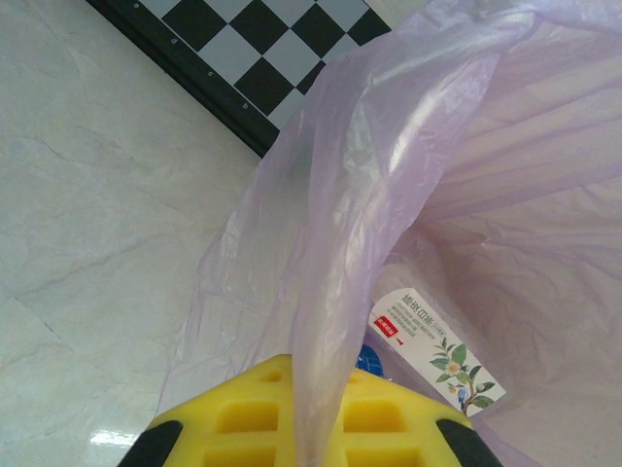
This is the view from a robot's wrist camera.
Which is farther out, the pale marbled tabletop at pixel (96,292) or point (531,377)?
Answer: I think the pale marbled tabletop at pixel (96,292).
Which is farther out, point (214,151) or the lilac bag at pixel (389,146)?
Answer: I think point (214,151).
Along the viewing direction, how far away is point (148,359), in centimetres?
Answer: I'd estimate 33.2 centimetres.
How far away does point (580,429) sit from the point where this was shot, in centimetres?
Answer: Roughly 24.7 centimetres.
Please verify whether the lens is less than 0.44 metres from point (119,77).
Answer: Yep
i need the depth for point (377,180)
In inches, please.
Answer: Close to 3.0 inches.
